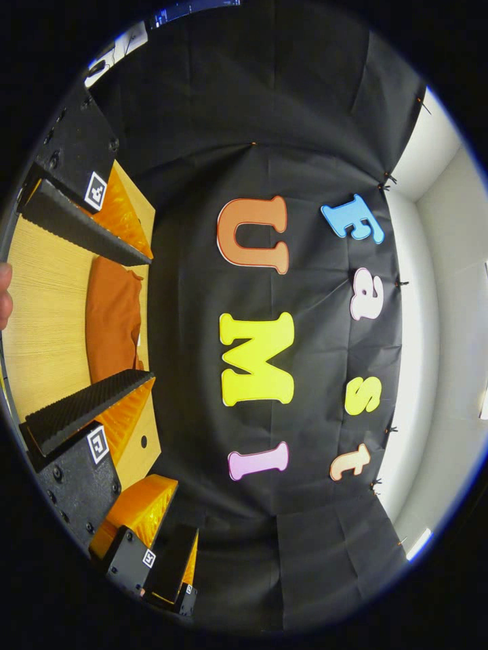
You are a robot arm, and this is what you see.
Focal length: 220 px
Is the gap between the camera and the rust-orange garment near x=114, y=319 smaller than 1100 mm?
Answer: yes
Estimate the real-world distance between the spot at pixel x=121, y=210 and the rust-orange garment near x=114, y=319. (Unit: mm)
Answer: 443
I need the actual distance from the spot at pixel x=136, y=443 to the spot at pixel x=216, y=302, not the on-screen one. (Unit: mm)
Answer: 533
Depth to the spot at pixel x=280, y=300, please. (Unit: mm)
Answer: 655
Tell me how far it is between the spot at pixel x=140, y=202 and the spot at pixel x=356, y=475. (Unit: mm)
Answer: 1462
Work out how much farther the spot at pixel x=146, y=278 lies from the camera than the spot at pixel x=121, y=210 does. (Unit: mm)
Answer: 588
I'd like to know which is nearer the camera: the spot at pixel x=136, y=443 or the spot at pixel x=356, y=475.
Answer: spot at pixel x=136, y=443
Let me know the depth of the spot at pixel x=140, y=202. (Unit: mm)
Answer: 562
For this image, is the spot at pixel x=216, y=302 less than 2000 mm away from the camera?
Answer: yes
